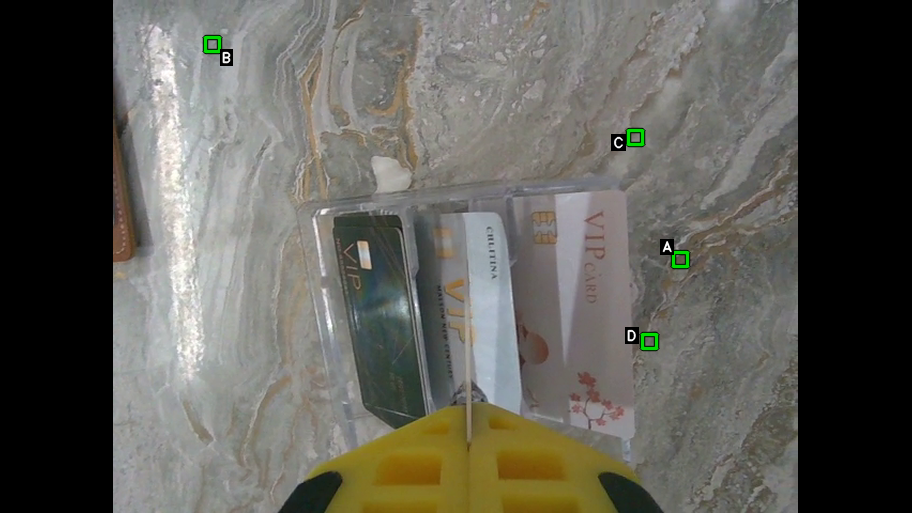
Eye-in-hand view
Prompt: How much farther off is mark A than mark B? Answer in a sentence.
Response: My estimate is 0.031 metres.

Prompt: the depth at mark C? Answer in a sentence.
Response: It's roughly 0.191 metres from the lens.

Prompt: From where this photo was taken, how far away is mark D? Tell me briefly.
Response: 0.209 metres or so.

